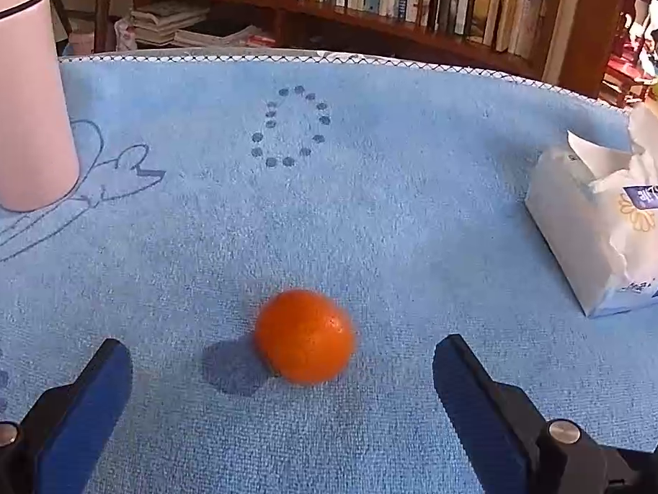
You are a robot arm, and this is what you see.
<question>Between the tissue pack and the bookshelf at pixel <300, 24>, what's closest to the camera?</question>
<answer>It looks like the tissue pack is nearer.</answer>
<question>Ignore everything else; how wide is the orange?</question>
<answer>About 0.037 m.</answer>
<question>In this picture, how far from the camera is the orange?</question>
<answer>Around 0.153 m.</answer>
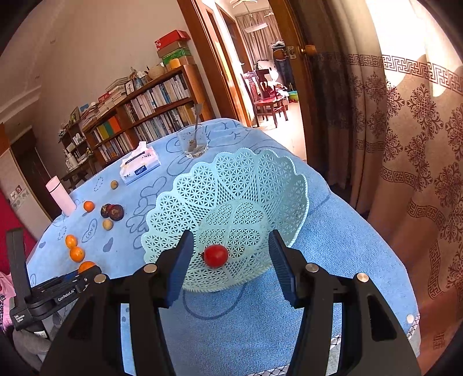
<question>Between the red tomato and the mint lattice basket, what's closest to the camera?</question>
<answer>It looks like the red tomato is nearer.</answer>
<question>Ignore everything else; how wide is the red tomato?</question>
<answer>About 0.029 m.</answer>
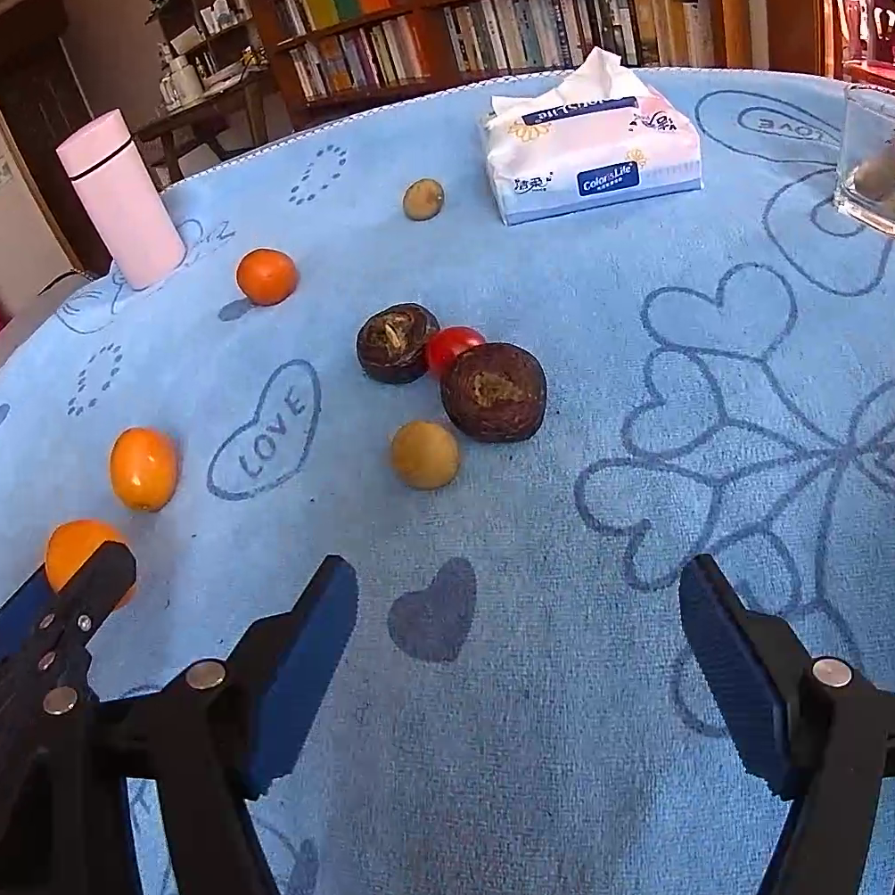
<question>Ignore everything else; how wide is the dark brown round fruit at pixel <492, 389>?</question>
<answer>About 0.039 m.</answer>
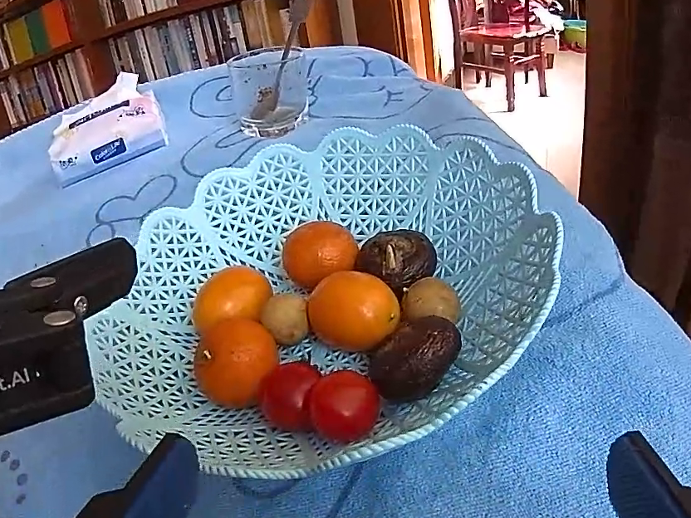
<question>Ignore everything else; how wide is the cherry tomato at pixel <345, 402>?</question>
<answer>About 0.026 m.</answer>
